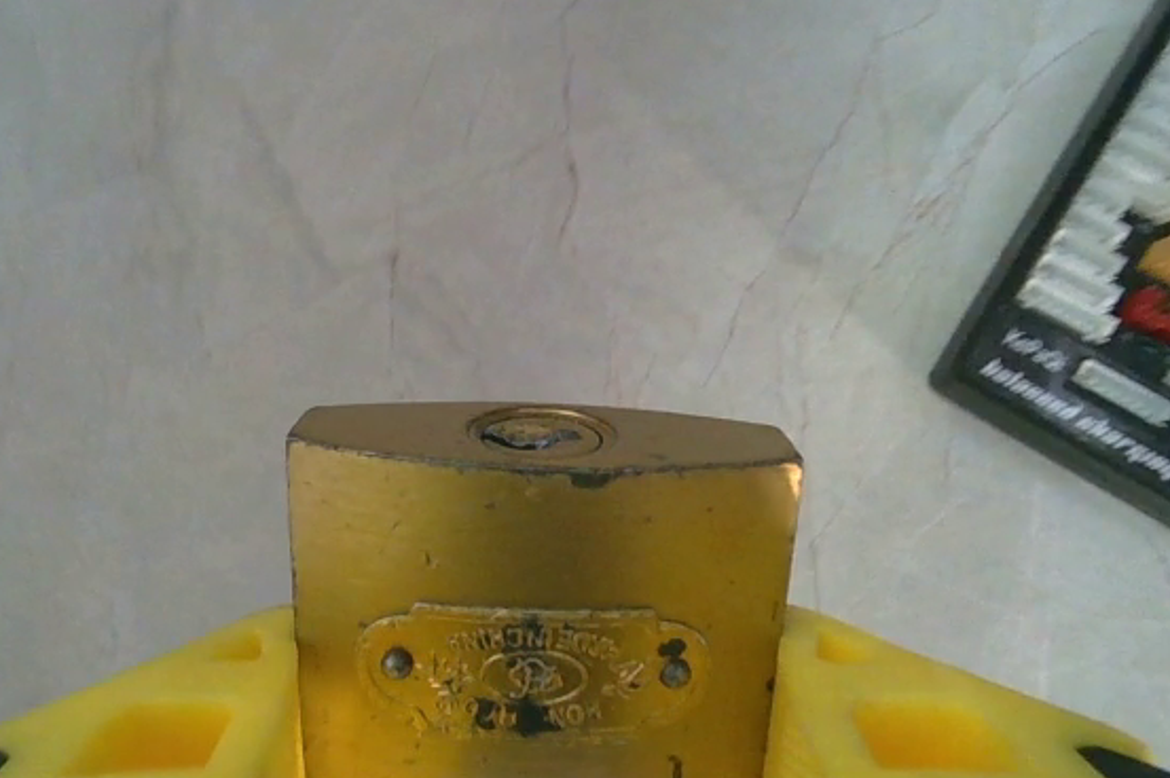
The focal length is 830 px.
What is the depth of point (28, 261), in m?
0.241
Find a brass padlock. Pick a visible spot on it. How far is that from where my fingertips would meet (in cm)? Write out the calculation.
Where the fingertips would meet: pixel (538, 665), depth ≈ 9.3 cm
Brass padlock: pixel (540, 593), depth ≈ 7.2 cm
Forward = object depth − fingertip depth = 7.2 − 9.3 = -2.1 cm
Right of the fingertips ≈ 0.0 cm
Down from the fingertips ≈ -1.4 cm
Distance = √(forward² + right² + down²) = √((-2.1)² + 0.0² + (-1.4)²) = 2.5 cm
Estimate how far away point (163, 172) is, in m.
0.241
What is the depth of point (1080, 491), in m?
0.194
